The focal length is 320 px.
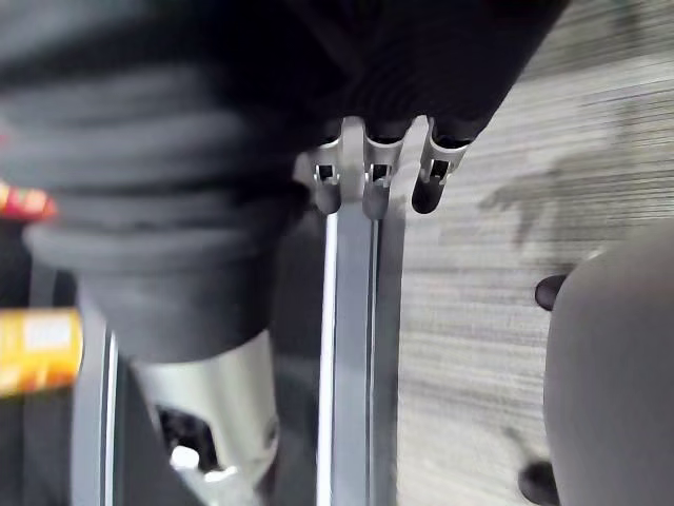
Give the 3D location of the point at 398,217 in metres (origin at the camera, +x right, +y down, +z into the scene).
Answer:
(0.135, -0.092, 0.614)

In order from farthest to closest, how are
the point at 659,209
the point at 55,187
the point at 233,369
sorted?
the point at 659,209 → the point at 233,369 → the point at 55,187

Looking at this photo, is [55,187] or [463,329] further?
[463,329]

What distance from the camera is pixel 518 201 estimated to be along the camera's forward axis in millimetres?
531

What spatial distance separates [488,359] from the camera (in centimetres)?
54.8

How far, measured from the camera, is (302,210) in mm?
75

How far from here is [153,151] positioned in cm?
5.0

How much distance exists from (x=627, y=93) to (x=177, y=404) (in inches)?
26.73

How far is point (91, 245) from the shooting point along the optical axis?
61mm

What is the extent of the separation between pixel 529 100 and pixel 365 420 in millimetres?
593

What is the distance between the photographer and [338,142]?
118 millimetres

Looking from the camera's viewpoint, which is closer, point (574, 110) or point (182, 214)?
point (182, 214)

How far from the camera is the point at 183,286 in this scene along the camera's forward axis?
0.224 ft

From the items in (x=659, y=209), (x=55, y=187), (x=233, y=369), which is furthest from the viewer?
(x=659, y=209)

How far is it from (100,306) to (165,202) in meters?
0.03

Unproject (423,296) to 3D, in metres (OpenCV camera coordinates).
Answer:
(0.181, 0.060, 0.606)

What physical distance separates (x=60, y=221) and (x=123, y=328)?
0.084 ft

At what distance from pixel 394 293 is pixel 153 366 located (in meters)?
0.58

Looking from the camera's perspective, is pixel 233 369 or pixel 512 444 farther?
pixel 512 444

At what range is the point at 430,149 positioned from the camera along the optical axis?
116 mm

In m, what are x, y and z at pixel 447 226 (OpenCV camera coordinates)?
(0.219, -0.072, 0.589)

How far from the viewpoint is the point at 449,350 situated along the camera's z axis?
22.85 inches

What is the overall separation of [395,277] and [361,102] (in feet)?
1.87
